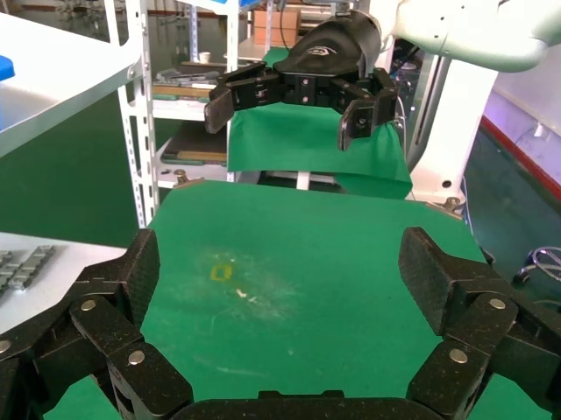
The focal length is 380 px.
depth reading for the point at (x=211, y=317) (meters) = 0.499
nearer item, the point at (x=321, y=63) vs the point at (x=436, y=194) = point at (x=321, y=63)
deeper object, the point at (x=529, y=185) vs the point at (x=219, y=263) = point at (x=529, y=185)
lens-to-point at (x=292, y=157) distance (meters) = 1.301
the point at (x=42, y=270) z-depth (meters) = 0.665
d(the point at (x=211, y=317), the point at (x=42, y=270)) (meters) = 0.385
